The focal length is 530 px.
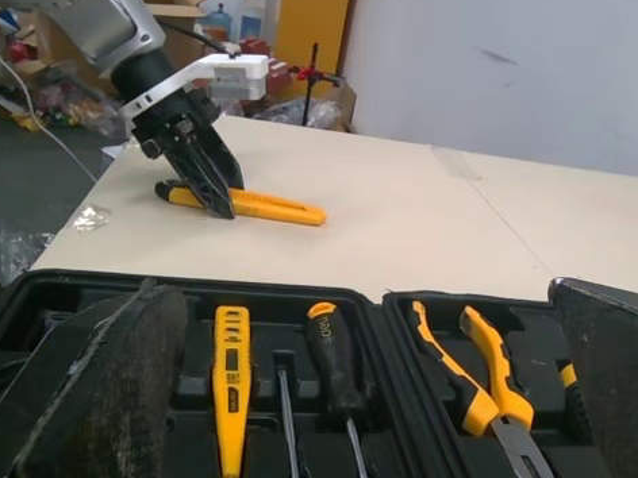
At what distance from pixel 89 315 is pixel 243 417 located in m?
0.167

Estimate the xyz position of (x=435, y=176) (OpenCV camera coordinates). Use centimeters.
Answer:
(14.1, -7.6, 64.2)

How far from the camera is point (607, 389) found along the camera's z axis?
0.080 metres

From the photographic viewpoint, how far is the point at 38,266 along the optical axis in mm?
333

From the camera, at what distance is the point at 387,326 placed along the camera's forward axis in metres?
0.296

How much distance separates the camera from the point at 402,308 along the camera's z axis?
12.55 inches

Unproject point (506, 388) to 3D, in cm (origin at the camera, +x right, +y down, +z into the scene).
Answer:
(9.3, 7.4, 26.2)

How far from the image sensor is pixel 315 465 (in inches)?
8.39

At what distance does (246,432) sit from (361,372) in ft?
0.218

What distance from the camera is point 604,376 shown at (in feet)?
0.264

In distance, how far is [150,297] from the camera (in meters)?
0.085

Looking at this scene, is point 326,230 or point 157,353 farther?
point 326,230

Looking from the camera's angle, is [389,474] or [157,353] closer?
[157,353]

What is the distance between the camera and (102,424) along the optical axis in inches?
2.49

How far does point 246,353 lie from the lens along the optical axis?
0.873 ft

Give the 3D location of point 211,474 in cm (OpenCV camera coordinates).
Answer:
(-4.1, 9.0, 20.3)

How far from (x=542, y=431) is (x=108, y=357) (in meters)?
0.250

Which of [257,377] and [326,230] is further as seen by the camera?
[326,230]

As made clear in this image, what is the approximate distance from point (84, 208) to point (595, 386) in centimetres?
39.6

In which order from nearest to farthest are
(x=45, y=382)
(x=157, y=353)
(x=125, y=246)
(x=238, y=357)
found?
(x=45, y=382), (x=157, y=353), (x=238, y=357), (x=125, y=246)

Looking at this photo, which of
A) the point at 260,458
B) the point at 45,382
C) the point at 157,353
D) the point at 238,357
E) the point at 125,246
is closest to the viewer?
the point at 45,382

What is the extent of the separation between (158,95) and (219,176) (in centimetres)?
7.6

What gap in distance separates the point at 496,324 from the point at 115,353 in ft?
0.986
